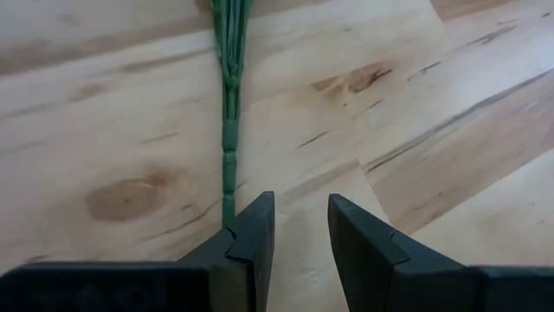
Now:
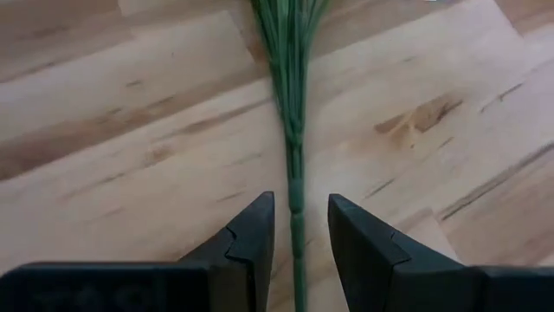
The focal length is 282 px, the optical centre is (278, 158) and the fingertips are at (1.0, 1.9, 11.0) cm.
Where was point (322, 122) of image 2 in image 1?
[260, 75]
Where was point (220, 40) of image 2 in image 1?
out of view
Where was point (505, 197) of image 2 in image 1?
[424, 154]
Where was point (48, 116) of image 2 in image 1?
out of view
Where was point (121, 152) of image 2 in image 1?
[49, 84]
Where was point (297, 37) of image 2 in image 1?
out of view
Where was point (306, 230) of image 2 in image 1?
[239, 171]
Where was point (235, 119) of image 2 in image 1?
[175, 64]
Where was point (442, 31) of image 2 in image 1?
[377, 8]
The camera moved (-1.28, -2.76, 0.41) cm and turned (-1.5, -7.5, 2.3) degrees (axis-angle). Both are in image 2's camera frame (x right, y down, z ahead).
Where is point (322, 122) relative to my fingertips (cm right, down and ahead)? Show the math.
In image 1: (260, 75)
Lens distortion: small
With the camera's turn undone = (260, 75) rotated by (1.5, 7.5, -2.3) degrees = (293, 67)
Shift in y = 67 - 122 = -55 px
Pixels from centre = 67 - 158 = -91 px
Depth = (focal length * move down - pixels from centre * move ahead) / shift = (282 * (-2.76) - (-91) * 0.41) / (-55) = (-778.32 - (-37.31)) / (-55) = -741.01 / (-55) = 13.5 cm
Right of the camera = (x - centre x) * depth / focal length = (322 - 278) * 13.5 / 282 = 2.1 cm
Down from the camera = (y - centre y) * depth / focal length = (122 - 158) * 13.5 / 282 = -1.7 cm
From the fingertips = (right, down, depth) - fingertips = (2.1, -1.7, 13.5) - (1.0, 1.9, 11.0) = (1.1, -3.6, 2.5) cm
Would closing now pinch that exact spot? no
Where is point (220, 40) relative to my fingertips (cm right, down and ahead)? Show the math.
In image 1: out of view, so can't triangulate
Estimated depth ≈ 14.0 cm
Right of the camera = (x - centre x) * depth / focal length = (220 - 278) * 14.0 / 282 = -2.9 cm
Down from the camera = (y - centre y) * depth / focal length = (40 - 158) * 14.0 / 282 = -5.9 cm
From the fingertips = (right, down, depth) - fingertips = (-2.9, -5.9, 14.0) - (1.0, 1.9, 11.0) = (-3.9, -7.8, 3.0) cm
Would closing now pinch that exact spot? no
